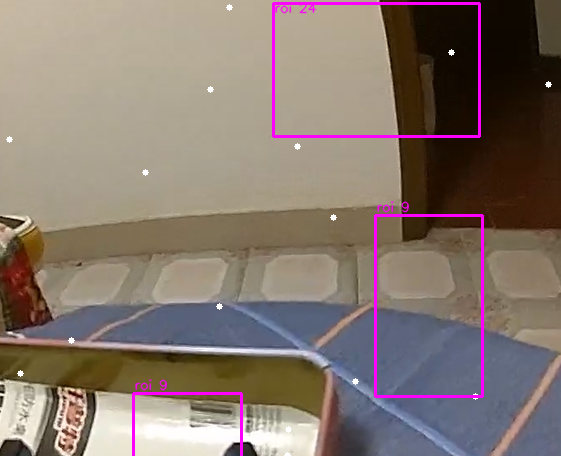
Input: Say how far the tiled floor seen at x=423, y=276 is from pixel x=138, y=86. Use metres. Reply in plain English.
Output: Measured point to point, the tiled floor seen at x=423, y=276 and pixel x=138, y=86 are 0.84 meters apart.
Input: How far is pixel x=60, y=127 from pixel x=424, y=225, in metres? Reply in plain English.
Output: distance from pixel x=60, y=127 to pixel x=424, y=225 is roughly 1.01 meters
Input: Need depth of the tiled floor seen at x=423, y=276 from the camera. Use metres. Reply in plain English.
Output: The tiled floor seen at x=423, y=276 sits 1.23 meters from the camera.
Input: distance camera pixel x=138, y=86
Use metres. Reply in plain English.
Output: The distance from the camera to pixel x=138, y=86 is 1.20 meters.
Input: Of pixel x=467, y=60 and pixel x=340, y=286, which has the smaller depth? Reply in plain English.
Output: Looking at pixel x=467, y=60 and pixel x=340, y=286, what sits nearer the lens is pixel x=340, y=286.
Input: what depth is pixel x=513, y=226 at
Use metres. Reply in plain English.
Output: Pixel x=513, y=226 appears at a camera distance of 1.36 meters.
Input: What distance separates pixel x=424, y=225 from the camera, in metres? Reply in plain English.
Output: The range from the camera to pixel x=424, y=225 is 1.36 meters.
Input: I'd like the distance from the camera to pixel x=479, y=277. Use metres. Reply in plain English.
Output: Measured from the camera, pixel x=479, y=277 is 1.19 meters away.
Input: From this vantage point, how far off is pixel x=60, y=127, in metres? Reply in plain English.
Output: Along the camera's viewing axis, pixel x=60, y=127 is 1.27 meters out.
